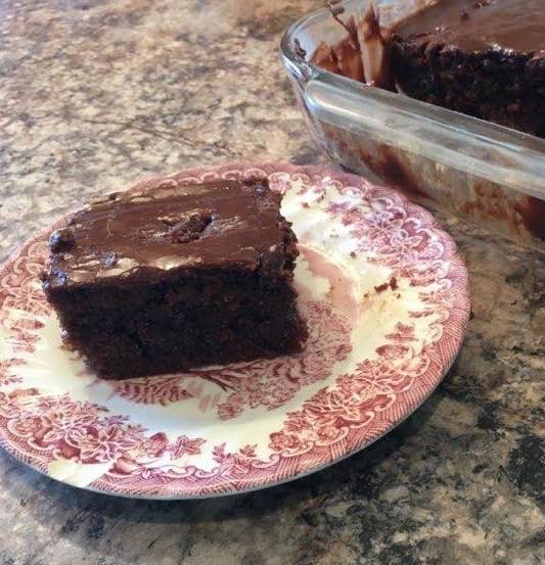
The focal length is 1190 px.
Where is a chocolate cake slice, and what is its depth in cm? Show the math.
Position in the image: (176, 279)
Endpoints: (45, 291), (292, 269)
Span in the image = √((292 − 45)² + (291 − 269)²) = 248 px
Real span ≈ 8.0 cm
Distance from the camera = focal length × real span ÷ span in the image = 1190 × 8.0 ÷ 248 = 38.4 cm
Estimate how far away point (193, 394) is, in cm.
37.6
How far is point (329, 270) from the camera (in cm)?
41.5
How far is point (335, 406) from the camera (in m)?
0.35
